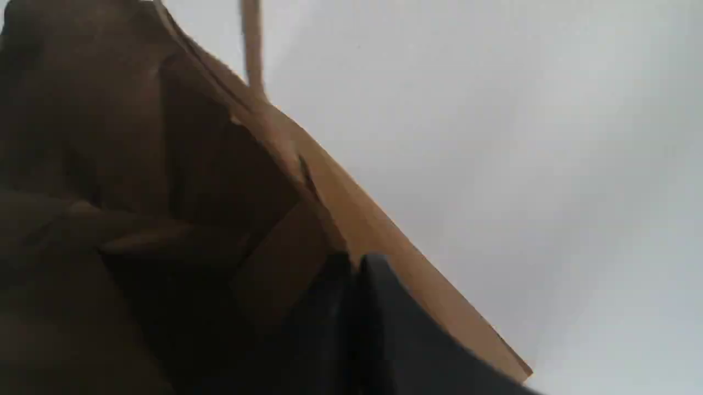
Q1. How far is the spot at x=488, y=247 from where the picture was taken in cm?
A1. 34.5

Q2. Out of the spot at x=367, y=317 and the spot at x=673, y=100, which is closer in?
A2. spot at x=367, y=317

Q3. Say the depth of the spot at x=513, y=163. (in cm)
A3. 35.4

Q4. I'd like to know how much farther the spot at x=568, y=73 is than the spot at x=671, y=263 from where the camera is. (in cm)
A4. 5.5

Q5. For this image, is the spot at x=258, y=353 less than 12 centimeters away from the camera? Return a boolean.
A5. True

